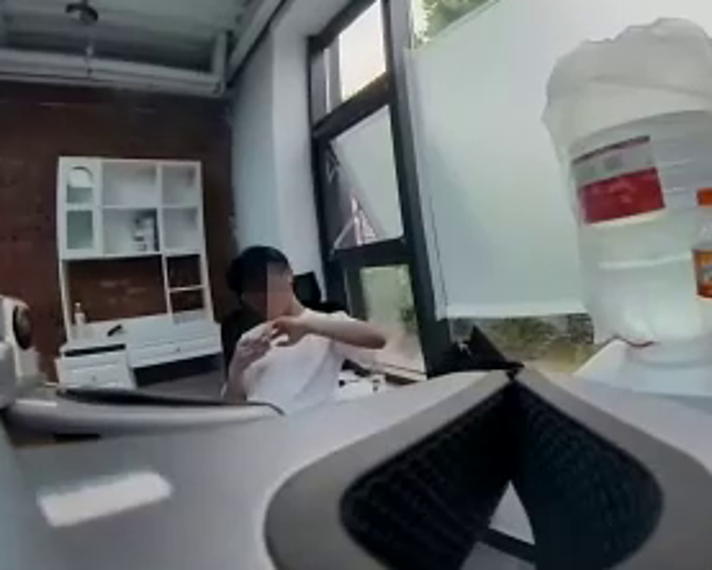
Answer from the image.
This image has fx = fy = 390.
Query: depth from camera for the surface at (474,355)
(in meters) Just the number.
Result: 1.4
Query: Which is the more distant of the surface at (682,427) and the surface at (186,229)?
Result: surface at (186,229)
Query: Identify whichever of the surface at (451,124) and the surface at (384,88) lies farther from the camera.
Result: surface at (384,88)
Query: Find the distance between the surface at (474,355) and the surface at (384,88). (in meters) Just the number.
Result: 1.3
Query: How far are the surface at (682,427) and the surface at (245,216) from each other, in meters? Just the number.
Result: 3.1
Query: What is the Euclidean distance between the surface at (186,229) and the surface at (286,196), in meters? Just the number.
Result: 1.0
